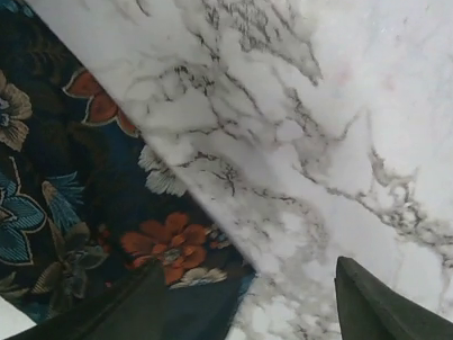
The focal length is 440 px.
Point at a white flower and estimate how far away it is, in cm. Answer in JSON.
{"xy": [161, 180], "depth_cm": 16.6}
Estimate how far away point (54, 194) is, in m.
0.156
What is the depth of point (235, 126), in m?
0.161
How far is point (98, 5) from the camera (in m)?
0.128
